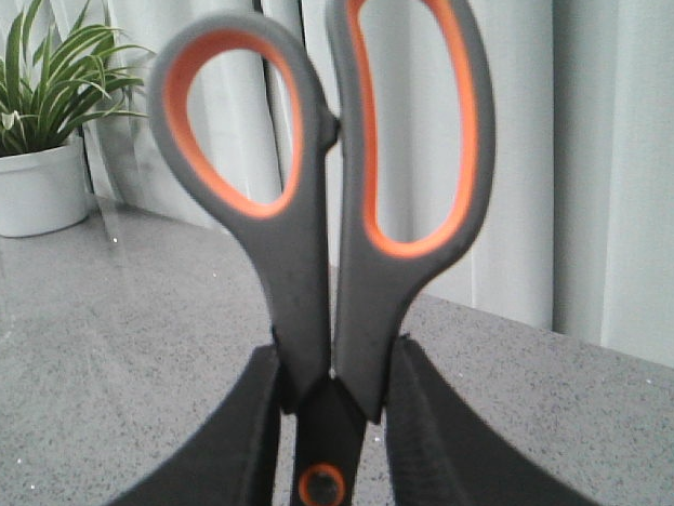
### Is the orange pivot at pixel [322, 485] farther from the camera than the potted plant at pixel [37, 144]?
no

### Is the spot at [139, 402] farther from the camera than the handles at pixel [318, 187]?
yes

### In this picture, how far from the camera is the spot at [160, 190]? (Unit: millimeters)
approx. 902 mm

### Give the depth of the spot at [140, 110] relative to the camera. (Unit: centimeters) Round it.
approx. 83 cm

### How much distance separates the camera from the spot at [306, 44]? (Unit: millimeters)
approx. 552 mm

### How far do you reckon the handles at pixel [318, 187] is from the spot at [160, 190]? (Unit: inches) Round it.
approx. 33 in

